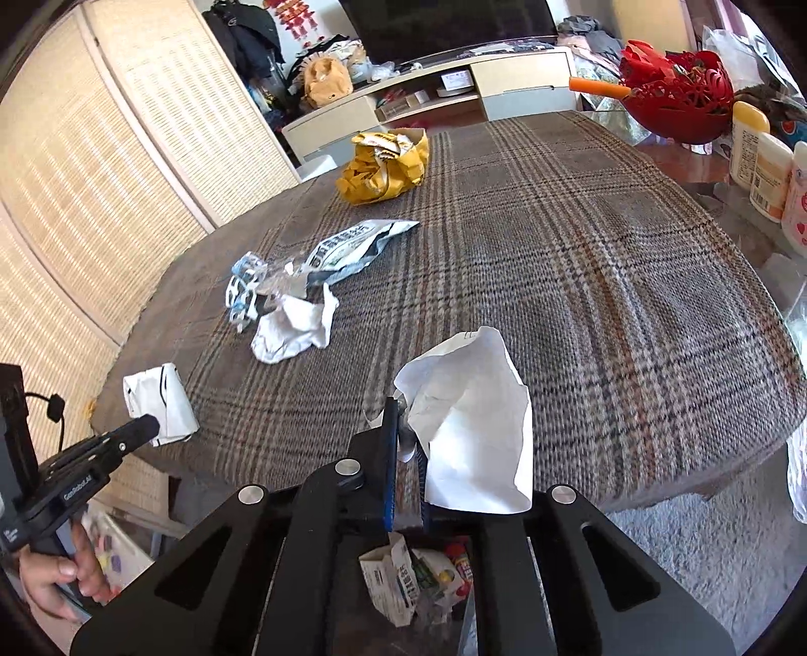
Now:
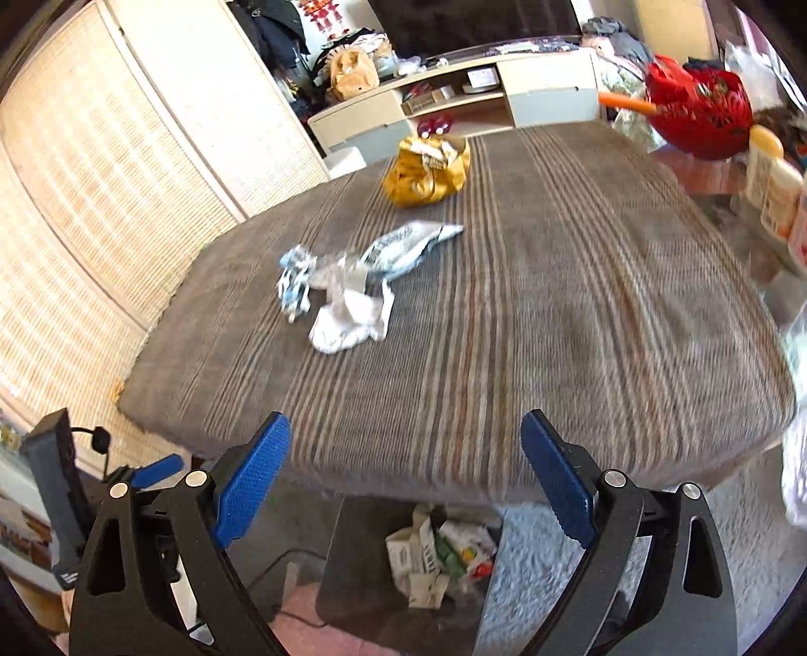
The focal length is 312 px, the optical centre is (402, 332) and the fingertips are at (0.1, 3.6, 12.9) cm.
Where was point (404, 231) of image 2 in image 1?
[354, 230]
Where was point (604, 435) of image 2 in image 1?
[583, 453]
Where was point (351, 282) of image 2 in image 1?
[293, 287]
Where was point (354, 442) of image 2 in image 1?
[291, 465]
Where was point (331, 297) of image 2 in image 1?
[275, 304]
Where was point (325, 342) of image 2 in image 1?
[266, 352]
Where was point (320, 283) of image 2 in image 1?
[266, 290]
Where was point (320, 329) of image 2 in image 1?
[261, 339]
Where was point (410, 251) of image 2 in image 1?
[356, 249]
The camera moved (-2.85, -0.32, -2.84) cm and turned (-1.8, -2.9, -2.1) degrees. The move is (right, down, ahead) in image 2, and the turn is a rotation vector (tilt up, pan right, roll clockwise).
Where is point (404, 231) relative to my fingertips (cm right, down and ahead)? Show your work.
In image 1: (354, 230)
Lens distortion: too large to triangulate
Depth by eye ≈ 30.0 cm
Right of the camera ≈ 0.2 cm
Down from the camera ≈ -10.0 cm
From the fingertips = (right, down, depth) − fingertips = (0.2, -10.0, 30.0) − (0.1, 3.6, 12.9) = (0.1, -13.6, 17.1) cm
Would the fingertips close on that exact spot? no
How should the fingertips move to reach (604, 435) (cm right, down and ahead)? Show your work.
In image 1: (583, 453)
Lens distortion: too large to triangulate
Depth by eye ≈ 14.0 cm
Right of the camera ≈ 11.2 cm
Down from the camera ≈ 5.7 cm
From the fingertips = (right, down, depth) − fingertips = (11.2, 5.7, 14.0) − (0.1, 3.6, 12.9) = (11.1, 2.1, 1.1) cm
Would the fingertips close on that exact spot? no
